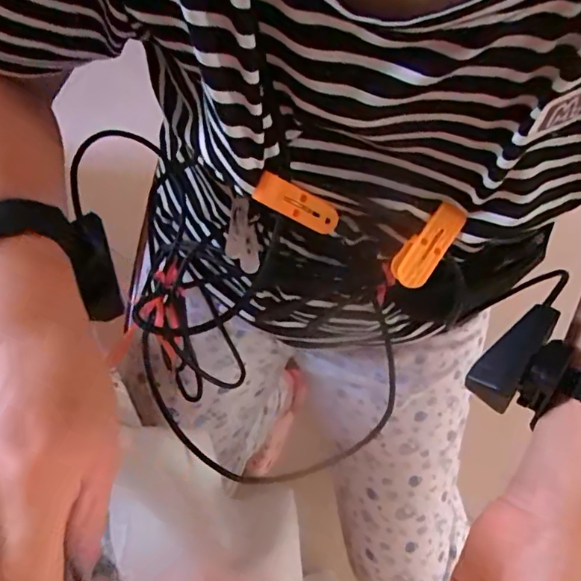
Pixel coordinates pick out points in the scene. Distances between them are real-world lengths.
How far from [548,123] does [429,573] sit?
1.647 ft

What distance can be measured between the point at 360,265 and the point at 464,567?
21.4 centimetres

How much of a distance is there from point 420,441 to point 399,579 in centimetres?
15.2

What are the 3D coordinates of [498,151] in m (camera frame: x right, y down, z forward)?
(0.108, -0.072, 0.275)

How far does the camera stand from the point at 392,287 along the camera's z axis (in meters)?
0.419

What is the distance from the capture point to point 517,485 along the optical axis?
307 millimetres

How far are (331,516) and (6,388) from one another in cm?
63.2

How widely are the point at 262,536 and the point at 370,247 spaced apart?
226 millimetres

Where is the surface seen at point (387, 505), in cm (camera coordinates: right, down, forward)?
(10.3, 22.8, 55.8)

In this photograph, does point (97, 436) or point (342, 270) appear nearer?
point (97, 436)

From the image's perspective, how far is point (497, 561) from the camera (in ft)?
0.916

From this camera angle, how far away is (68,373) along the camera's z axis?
23.3 centimetres

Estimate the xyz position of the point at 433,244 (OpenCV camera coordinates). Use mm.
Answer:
(86, -28, 316)

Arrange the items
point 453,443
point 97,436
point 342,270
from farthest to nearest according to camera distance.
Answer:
point 453,443, point 342,270, point 97,436

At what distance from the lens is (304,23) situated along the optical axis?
24.0 cm

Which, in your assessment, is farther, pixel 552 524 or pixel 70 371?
pixel 552 524

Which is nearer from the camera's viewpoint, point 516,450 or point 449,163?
point 449,163

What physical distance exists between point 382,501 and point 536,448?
0.278m

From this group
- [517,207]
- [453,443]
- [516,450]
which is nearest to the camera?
[517,207]

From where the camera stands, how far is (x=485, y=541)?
0.291 metres

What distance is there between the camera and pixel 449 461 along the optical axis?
1.891 ft

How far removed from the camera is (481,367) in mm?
337

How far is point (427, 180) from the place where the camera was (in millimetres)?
313
